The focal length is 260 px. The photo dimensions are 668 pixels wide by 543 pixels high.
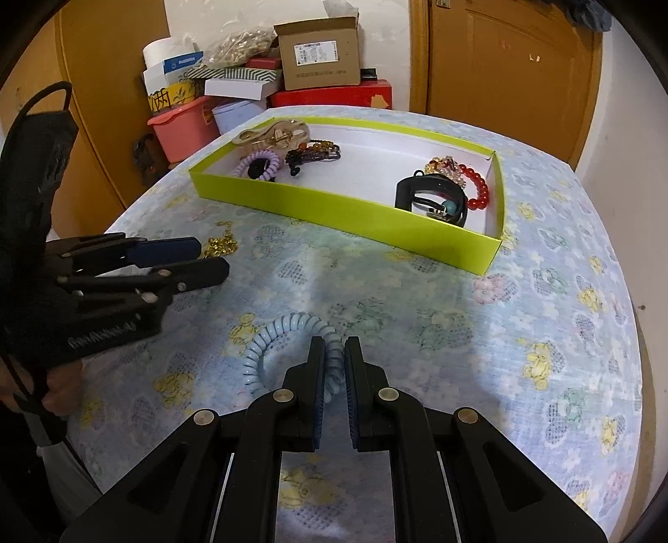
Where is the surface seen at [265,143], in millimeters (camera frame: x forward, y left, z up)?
(243, 73, 148)

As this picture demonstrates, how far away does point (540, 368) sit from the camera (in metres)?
0.105

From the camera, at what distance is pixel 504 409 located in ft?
0.320

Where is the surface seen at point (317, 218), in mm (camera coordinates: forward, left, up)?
(181, 12, 44)

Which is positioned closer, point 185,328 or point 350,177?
point 185,328

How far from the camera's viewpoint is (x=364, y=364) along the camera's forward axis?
0.098 meters

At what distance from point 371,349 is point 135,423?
15.1 centimetres

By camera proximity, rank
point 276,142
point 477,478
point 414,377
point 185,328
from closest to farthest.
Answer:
point 477,478
point 414,377
point 185,328
point 276,142

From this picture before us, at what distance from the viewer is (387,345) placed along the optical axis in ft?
0.420

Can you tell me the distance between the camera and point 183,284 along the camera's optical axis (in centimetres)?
12.5

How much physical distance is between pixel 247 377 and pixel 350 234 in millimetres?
116

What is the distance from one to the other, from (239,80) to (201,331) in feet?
2.600

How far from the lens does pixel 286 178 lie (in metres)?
0.234

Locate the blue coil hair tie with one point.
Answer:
(286, 327)

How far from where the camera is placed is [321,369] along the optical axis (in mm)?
95

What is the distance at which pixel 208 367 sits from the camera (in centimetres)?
12.6

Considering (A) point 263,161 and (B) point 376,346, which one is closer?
(B) point 376,346

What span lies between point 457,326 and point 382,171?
164mm
